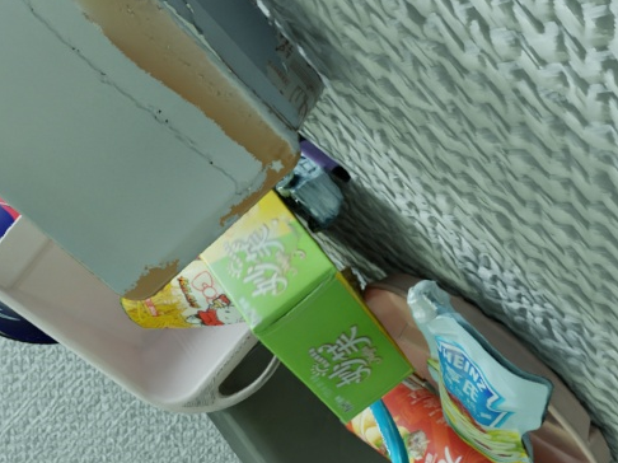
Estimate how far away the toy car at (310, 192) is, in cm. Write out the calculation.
Opposite edges: (293, 169), (339, 216)
Real size ~ 4.5 cm
Size in pixels = sqrt((339 - 293)**2 + (216 - 169)**2) = 66 px
Focal length ~ 1170 px
Distance from the camera = focal length * real size / size in pixels = 1170 * 4.5 / 66 = 79.8 cm
